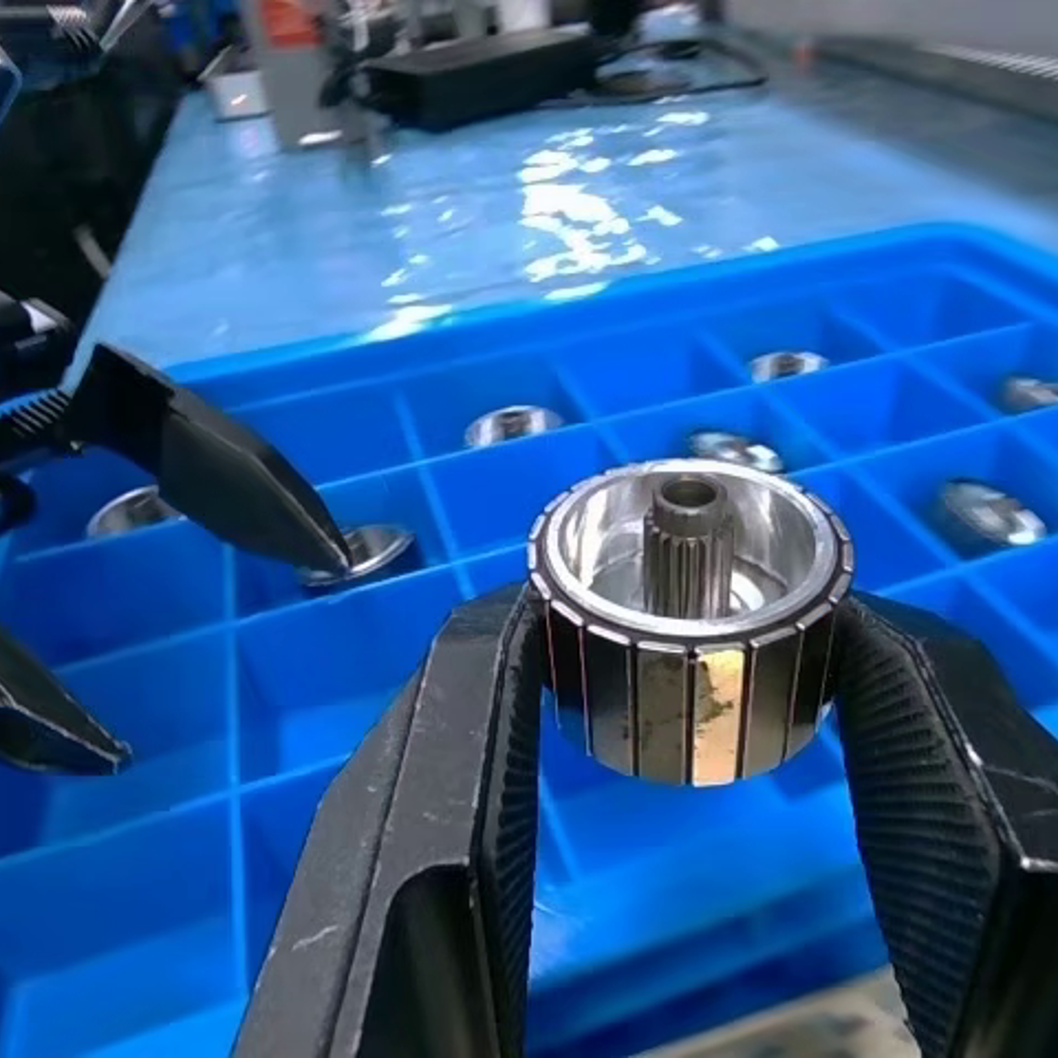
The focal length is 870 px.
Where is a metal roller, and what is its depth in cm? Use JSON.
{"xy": [691, 627], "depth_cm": 8.5}
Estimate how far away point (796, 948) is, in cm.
13.7
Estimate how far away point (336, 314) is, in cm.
45.3
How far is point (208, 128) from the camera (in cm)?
83.0
